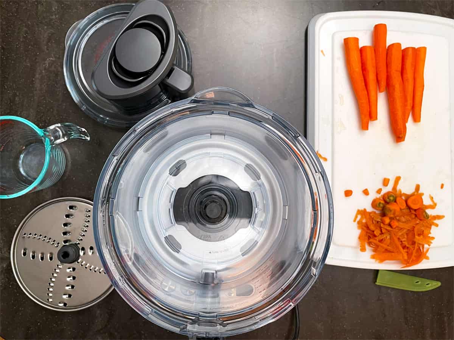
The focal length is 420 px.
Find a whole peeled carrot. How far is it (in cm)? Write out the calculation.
Location: (395, 90)
Endpoints: (392, 43), (399, 141)
Size in pixels = sqrt((399 - 392)^2 + (141 - 43)^2) = 98 px
Physical size ≈ 15.2 cm
Depth = focal length * physical size / size in pixels = 420 * 15.2 / 98 = 65.1 cm
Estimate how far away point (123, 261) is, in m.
0.541
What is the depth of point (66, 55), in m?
0.659
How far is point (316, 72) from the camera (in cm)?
65.1
